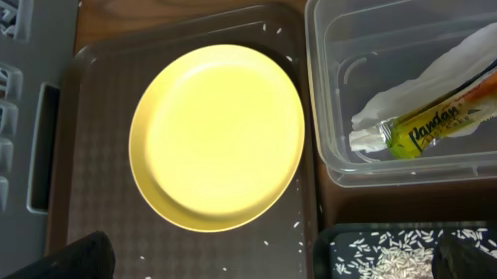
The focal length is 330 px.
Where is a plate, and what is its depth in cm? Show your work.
Location: (217, 130)
Edge pixels: (217, 45), (217, 231)
Span in pixels = 231 - 45 = 186 px
Actual span ≈ 18.7 cm
Depth = focal length × actual span / span in pixels = 330 × 18.7 / 186 = 33.2 cm
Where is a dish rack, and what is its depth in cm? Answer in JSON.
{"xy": [15, 7], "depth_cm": 36.4}
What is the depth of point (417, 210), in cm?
27.2
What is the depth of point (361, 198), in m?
0.286
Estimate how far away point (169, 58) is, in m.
0.369
